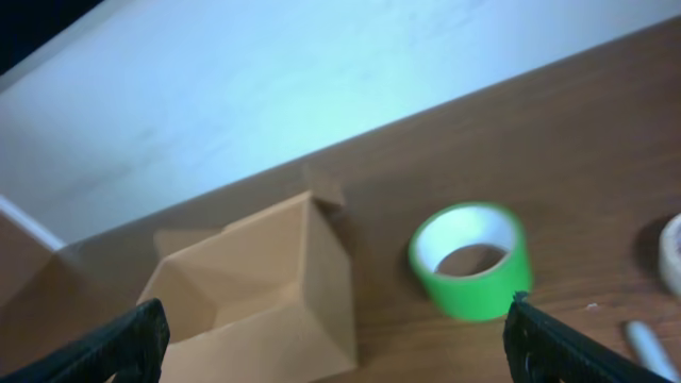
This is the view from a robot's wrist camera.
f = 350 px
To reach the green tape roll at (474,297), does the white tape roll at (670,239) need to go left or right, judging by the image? left
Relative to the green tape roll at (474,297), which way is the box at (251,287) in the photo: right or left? left
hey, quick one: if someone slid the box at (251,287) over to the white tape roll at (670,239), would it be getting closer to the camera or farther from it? closer
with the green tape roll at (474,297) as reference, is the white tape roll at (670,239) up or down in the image up
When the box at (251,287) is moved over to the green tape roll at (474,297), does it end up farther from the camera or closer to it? closer
